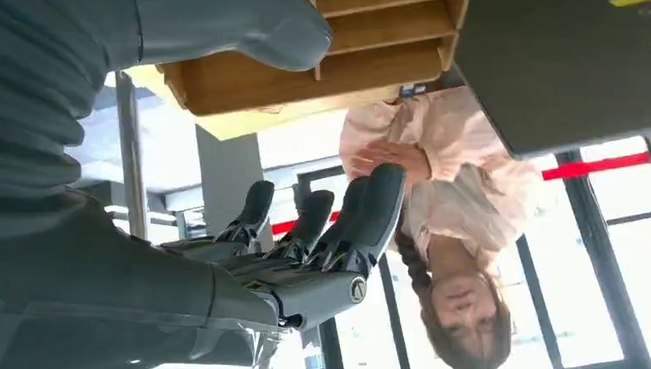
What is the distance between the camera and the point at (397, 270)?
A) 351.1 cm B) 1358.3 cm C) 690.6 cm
A
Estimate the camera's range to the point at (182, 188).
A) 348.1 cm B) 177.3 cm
A
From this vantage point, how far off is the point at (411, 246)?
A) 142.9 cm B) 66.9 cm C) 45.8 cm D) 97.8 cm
D
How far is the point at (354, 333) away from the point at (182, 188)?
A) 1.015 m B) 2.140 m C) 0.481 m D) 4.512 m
B
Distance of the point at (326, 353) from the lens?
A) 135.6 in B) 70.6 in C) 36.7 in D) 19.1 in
A
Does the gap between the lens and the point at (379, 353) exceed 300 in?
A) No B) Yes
A
